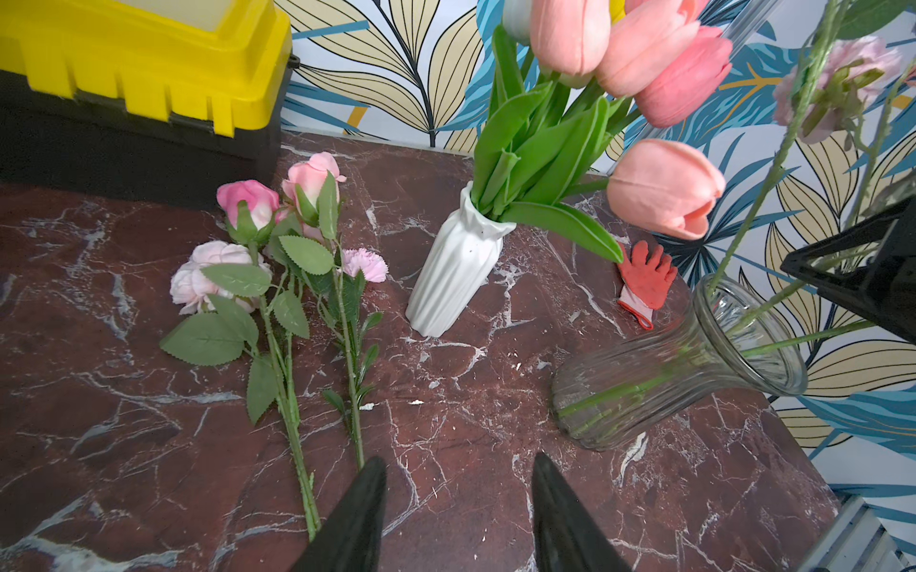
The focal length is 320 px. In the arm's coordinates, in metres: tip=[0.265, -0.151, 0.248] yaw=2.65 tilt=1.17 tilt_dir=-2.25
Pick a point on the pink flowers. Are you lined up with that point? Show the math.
Pink flowers: at (249, 203)
Spot straight below the gripper: (343, 520)
Gap right in the image ~ -0.144 m
Gap up in the image ~ 0.221 m
Image right, in the arm's axes = (cos(yaw), sin(yaw)) = (cos(2.65), sin(2.65)) = (-0.882, 0.472)
Image up, in the arm's axes = (-sin(yaw), cos(yaw)) = (-0.472, -0.882)
Move = gap right * image right + gap up * image up = -0.144 * (-0.882, 0.472) + 0.221 * (-0.472, -0.882) = (0.023, -0.263) m
Target = tip + move = (0.265, -0.151) + (0.023, -0.263) = (0.288, -0.414) m
Length of the move = sqrt(0.023**2 + (-0.263)**2) = 0.264 m
Lined up (within 0.02 m)? 0.264 >= 0.02, so no
